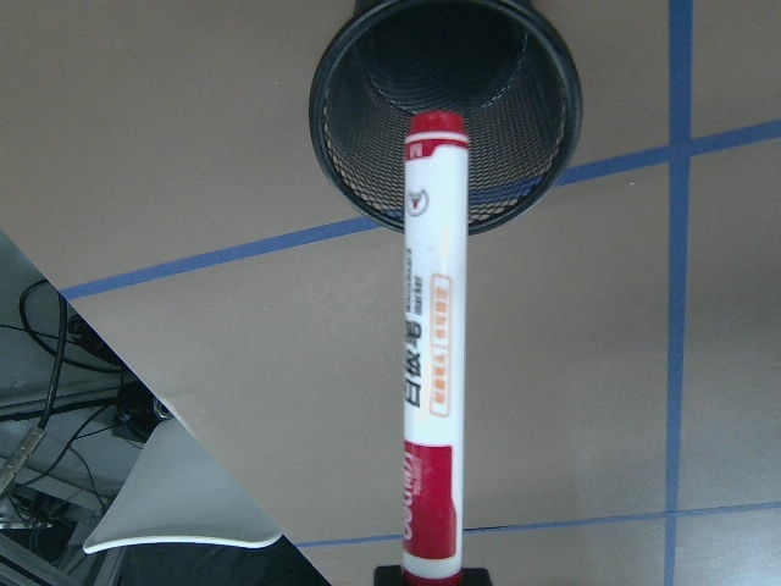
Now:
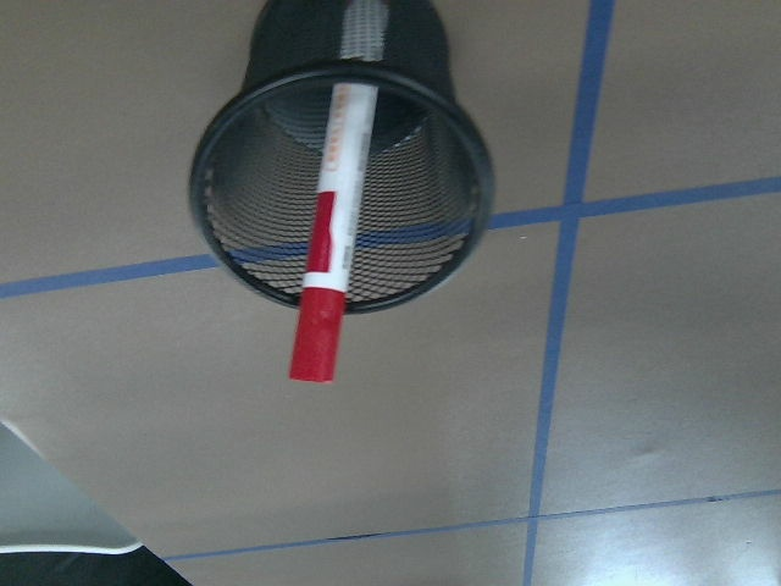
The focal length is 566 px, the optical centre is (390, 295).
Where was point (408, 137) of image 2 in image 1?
[504, 88]
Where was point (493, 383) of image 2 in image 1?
[614, 352]
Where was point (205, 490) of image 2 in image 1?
[334, 471]
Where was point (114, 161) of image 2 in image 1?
[247, 141]
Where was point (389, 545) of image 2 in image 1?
[516, 540]
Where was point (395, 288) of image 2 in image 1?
[498, 209]
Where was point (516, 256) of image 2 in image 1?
[627, 206]
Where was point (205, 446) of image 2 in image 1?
[332, 423]
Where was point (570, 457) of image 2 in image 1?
[707, 439]
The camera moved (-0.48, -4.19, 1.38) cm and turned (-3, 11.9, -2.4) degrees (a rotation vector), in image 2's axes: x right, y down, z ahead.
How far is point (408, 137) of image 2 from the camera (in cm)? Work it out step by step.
Match in image 1: (504, 88)
Lens distortion: small
Corrected for the turn = (504, 88) rotated by (3, -11.9, 2.4) degrees = (395, 61)
Shift in y = 61 - 137 = -76 px
Pixels from centre = 61 - 295 = -234 px
Depth = (focal length × move down - pixels from centre × move ahead) / shift = (566 × (-4.19) - (-234) × 1.38) / (-76) = (-2371.54 - (-322.92)) / (-76) = -2048.62 / (-76) = 27.0 cm
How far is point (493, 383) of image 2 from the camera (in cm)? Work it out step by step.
Match in image 1: (614, 352)
Lens distortion: small
Corrected for the turn = (614, 352) rotated by (3, -11.9, 2.4) degrees = (484, 326)
Shift in y = 326 - 383 = -57 px
Pixels from centre = 326 - 295 = 31 px
Depth = (focal length × move down - pixels from centre × move ahead) / shift = (566 × (-4.19) - 31 × 1.38) / (-57) = (-2371.54 - 42.78) / (-57) = -2414.32 / (-57) = 42.4 cm
